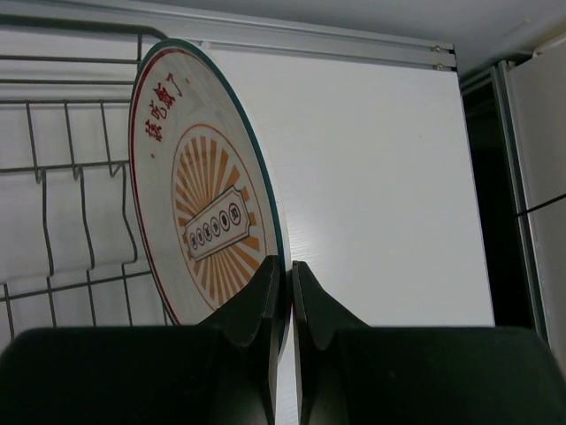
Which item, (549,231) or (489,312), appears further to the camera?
(549,231)

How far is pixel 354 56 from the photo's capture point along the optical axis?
0.481 metres

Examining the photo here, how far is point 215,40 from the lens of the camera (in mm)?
405

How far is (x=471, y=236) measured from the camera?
521 mm

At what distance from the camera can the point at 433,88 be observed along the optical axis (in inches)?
20.69

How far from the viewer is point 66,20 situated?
345 mm

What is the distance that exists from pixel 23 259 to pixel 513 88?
2.725ft

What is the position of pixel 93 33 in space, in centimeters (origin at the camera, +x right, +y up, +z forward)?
(-20.1, 18.8, 35.3)

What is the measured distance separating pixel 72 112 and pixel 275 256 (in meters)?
0.310

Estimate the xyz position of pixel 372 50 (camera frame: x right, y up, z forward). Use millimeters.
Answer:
(119, 238, 494)

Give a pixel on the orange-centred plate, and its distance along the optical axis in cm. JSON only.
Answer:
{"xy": [208, 195], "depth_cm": 19.3}

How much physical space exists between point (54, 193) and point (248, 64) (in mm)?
252

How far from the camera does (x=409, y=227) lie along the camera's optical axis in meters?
0.478

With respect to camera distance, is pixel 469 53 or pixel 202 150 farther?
pixel 469 53

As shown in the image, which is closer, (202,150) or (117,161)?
(202,150)

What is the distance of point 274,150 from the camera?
41.5 centimetres

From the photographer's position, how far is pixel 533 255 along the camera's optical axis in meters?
0.655

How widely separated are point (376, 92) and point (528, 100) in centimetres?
38.4
